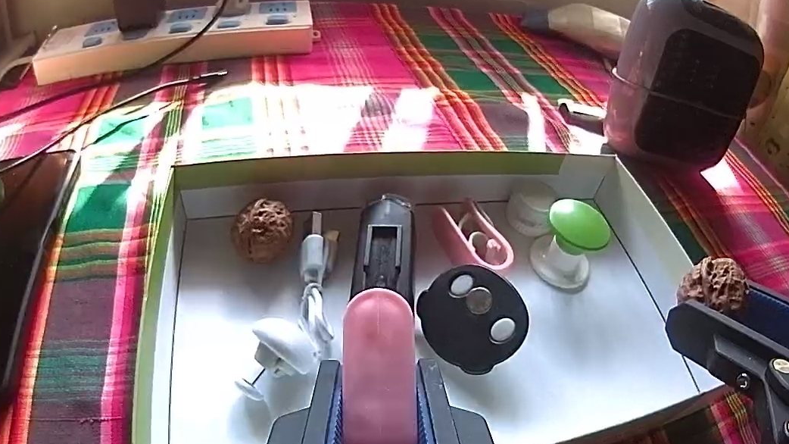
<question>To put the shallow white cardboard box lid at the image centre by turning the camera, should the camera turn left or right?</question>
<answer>Right</answer>
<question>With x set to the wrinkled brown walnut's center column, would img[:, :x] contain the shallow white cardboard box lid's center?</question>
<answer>No</answer>
